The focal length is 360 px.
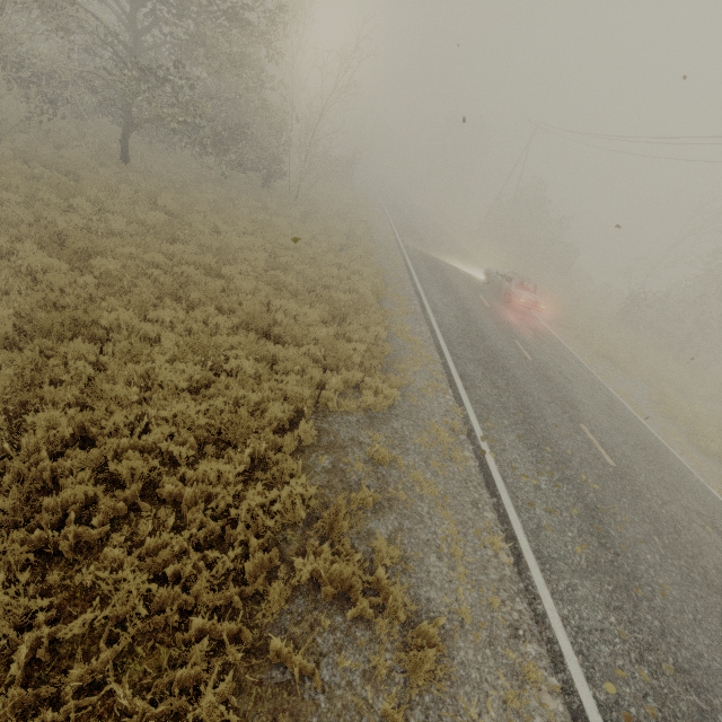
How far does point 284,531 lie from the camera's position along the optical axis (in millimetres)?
5074

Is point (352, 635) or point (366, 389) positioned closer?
point (352, 635)

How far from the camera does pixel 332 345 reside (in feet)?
30.0

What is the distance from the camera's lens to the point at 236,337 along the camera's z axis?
25.3 ft

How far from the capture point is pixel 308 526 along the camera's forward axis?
5203mm

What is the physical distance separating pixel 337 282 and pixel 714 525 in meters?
11.8

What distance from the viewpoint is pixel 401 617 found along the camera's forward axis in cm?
416

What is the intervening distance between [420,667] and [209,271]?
32.9ft

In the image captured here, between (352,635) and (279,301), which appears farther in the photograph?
(279,301)

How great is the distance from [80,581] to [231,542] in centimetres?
155

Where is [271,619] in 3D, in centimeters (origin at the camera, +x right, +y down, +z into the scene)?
(-103, 298, 415)

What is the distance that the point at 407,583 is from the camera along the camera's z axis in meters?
4.93

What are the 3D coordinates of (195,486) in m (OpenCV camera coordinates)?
(-2.20, 1.67, 4.80)

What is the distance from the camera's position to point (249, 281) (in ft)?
34.9

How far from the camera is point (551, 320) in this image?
20.5m

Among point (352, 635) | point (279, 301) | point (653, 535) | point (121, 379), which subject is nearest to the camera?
point (352, 635)

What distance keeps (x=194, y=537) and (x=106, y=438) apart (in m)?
1.89

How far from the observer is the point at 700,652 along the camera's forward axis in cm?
527

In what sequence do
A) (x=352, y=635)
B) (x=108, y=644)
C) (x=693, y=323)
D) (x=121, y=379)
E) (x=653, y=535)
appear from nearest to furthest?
(x=108, y=644), (x=352, y=635), (x=121, y=379), (x=653, y=535), (x=693, y=323)

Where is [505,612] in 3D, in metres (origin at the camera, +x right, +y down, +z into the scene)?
(2.03, 3.52, 5.07)

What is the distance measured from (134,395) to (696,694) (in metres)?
9.04

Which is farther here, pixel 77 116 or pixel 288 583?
pixel 77 116
